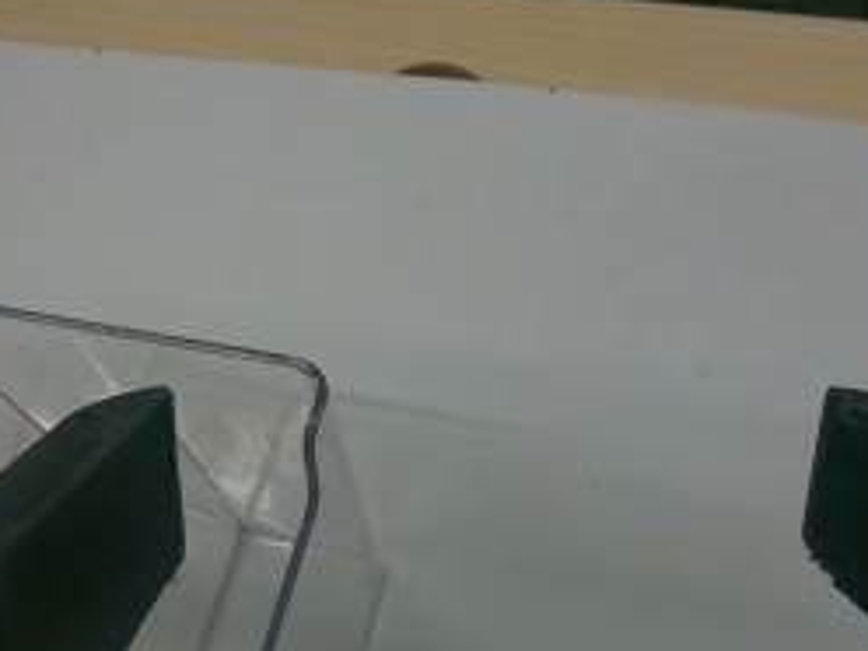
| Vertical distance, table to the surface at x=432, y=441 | 0.0cm |
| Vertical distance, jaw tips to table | 10.4cm |
